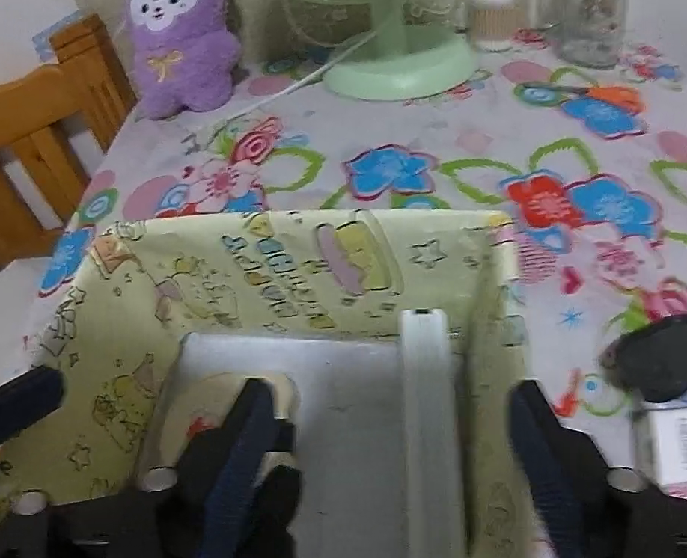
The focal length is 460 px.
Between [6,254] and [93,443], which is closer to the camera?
[93,443]

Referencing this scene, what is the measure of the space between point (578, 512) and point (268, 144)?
39.6 centimetres

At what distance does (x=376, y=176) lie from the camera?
342 mm

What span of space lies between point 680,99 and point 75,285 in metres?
0.549

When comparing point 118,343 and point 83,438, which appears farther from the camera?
point 118,343

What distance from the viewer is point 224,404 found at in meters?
0.230

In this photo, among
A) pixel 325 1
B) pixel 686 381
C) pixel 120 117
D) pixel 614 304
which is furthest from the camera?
pixel 120 117

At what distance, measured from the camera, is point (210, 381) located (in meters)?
0.241

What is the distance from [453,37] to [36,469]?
21.10 inches

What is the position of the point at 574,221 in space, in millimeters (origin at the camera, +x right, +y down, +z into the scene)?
(158, -40, 287)

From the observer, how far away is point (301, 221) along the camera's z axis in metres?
0.190

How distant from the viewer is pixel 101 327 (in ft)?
0.668

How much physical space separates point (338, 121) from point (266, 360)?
0.846 feet

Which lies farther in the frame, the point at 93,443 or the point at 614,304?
the point at 614,304

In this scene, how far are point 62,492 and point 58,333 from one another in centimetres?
7.1

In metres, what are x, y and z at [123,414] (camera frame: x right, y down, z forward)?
(-0.114, 0.068, 0.210)

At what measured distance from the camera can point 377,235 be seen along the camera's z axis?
18.6 cm

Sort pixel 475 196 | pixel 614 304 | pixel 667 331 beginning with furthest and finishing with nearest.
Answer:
pixel 475 196 > pixel 614 304 > pixel 667 331

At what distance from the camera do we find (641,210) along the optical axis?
28.1 centimetres

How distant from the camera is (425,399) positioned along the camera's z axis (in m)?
0.178

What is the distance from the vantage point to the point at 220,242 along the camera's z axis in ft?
0.666

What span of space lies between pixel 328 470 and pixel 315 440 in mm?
17

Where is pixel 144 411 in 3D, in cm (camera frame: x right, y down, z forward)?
(-10.9, 7.1, 22.7)
